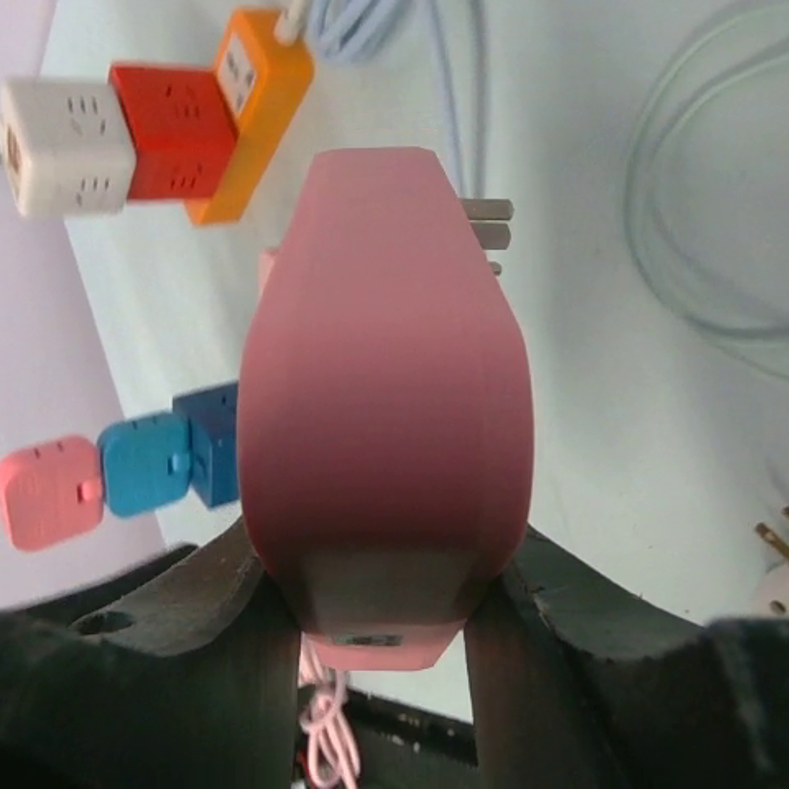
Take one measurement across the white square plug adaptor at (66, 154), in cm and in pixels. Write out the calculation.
Real span: about 7.0 cm
Opposite edges: (66, 81), (66, 214)
Span in pixels = 214 - 81 = 133 px
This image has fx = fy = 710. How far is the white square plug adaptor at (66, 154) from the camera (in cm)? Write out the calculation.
Distance from the camera = focal length * real span / span in pixels = 710 * 7.0 / 133 = 37.4 cm
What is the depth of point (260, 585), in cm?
9.4
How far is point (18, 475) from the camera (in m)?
0.383
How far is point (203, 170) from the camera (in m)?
0.427
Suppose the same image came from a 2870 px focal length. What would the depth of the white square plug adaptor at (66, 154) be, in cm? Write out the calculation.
Distance from the camera = focal length * real span / span in pixels = 2870 * 7.0 / 133 = 151.1 cm
